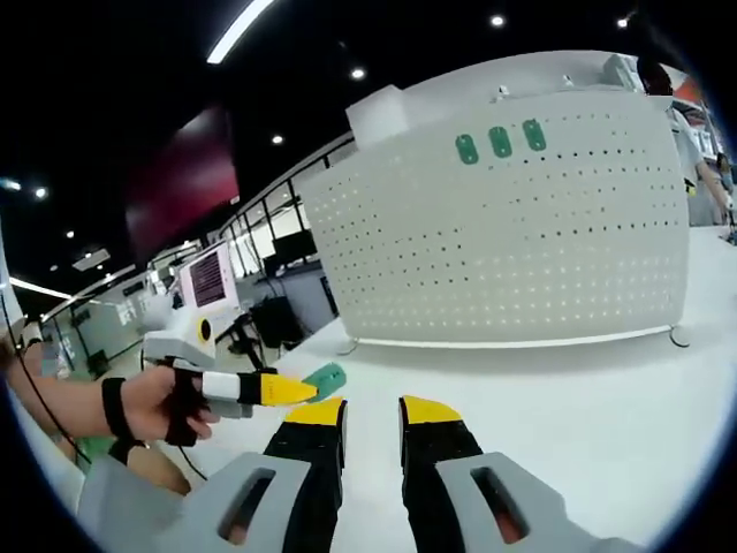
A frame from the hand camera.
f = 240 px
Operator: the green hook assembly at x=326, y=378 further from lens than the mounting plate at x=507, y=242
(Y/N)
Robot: N
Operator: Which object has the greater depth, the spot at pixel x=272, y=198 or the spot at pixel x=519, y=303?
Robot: the spot at pixel x=272, y=198
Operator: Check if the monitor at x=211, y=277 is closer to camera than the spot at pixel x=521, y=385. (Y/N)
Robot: N
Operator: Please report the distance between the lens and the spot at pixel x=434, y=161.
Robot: 0.315 metres
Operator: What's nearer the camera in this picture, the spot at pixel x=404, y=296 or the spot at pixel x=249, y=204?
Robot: the spot at pixel x=404, y=296
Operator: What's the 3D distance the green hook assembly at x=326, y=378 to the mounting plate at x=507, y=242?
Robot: 0.290 metres
